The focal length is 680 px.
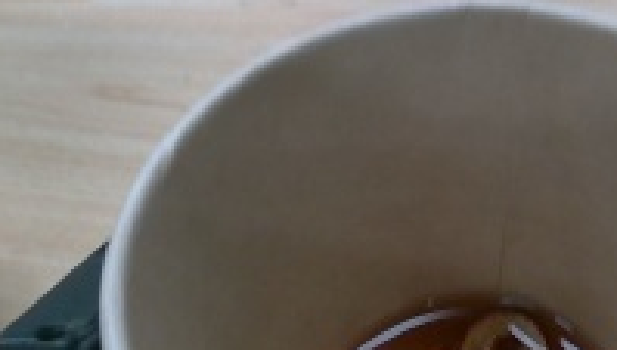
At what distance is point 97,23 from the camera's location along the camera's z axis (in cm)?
26.5

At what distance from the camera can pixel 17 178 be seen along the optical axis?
0.210 metres

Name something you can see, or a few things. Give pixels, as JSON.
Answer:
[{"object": "paper cup", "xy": [500, 178]}]

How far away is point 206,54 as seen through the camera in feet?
0.787

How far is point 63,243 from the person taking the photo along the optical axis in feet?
0.620
